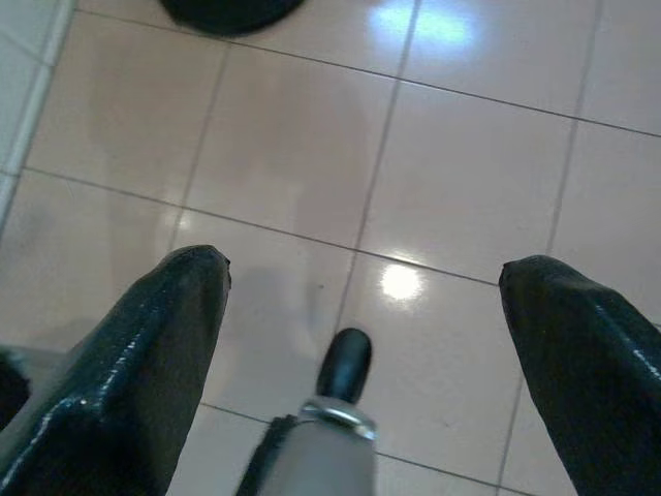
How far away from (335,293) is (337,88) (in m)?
0.330

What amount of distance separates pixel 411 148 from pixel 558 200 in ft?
0.784

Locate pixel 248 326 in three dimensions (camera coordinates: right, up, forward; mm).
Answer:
(-129, -127, 652)

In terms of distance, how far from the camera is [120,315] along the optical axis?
6.6cm

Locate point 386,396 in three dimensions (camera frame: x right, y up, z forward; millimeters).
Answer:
(84, -229, 629)

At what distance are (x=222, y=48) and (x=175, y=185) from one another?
0.244 metres

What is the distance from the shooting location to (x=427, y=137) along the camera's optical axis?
66.2 cm

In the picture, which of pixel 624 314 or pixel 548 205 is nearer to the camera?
pixel 624 314

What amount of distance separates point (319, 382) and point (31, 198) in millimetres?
558

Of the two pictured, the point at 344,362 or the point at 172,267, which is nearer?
the point at 172,267

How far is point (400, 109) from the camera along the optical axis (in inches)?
26.27

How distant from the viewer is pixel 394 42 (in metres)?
0.676

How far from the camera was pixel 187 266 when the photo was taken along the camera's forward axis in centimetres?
8.1

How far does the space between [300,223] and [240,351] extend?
8.66 inches

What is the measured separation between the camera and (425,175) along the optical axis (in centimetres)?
65.8

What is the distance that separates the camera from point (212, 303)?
0.296 ft

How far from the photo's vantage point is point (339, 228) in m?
0.658

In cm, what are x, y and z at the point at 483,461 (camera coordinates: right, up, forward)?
(22.5, -31.9, 61.1)

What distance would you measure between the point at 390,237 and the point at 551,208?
9.82 inches

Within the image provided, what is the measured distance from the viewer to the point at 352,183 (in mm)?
662

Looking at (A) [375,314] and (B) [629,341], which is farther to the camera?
(A) [375,314]
